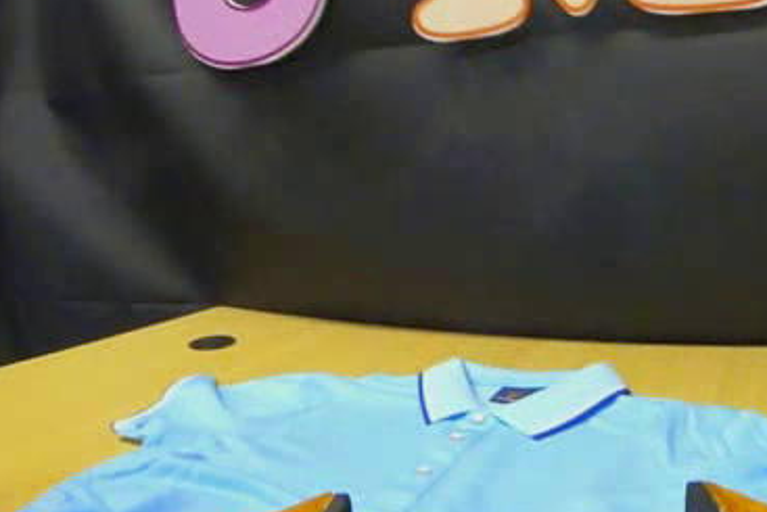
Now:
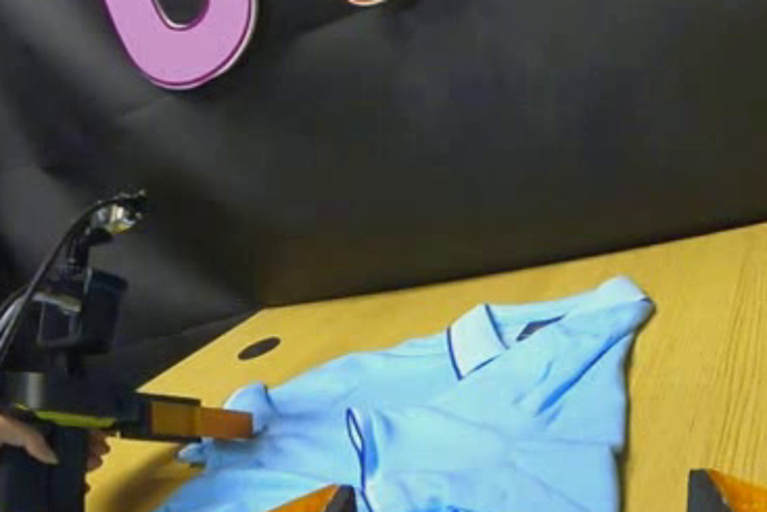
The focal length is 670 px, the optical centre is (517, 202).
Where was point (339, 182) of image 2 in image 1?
[343, 203]
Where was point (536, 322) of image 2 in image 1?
[512, 388]
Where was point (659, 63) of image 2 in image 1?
[693, 168]
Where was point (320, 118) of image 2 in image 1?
[347, 136]
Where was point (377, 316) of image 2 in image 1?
[341, 342]
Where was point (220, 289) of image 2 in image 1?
[183, 273]
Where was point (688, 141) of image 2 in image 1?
[696, 247]
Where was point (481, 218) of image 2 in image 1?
[472, 273]
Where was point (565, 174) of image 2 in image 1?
[568, 251]
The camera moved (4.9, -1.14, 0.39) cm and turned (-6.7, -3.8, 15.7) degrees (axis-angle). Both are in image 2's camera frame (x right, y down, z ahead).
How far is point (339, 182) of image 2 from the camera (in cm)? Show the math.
In image 1: (343, 203)
Lens distortion: small
Corrected for the turn = (343, 203) rotated by (6.7, 3.8, -15.7) degrees = (385, 166)
Disparity in x = 385 − 339 = 46 px
Pixels from centre = 385 − 517 = -132 px
Depth = (focal length × move right − pixels from centre × move ahead) ÷ disparity = (670 × 4.9 − (-132) × 0.39) ÷ 46 = (3283 − (-51.48)) ÷ 46 = 3334.48 ÷ 46 = 72.5 cm
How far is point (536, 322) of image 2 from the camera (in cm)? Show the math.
In image 1: (512, 388)
Lens distortion: too large to triangulate
Depth ≈ 53.8 cm
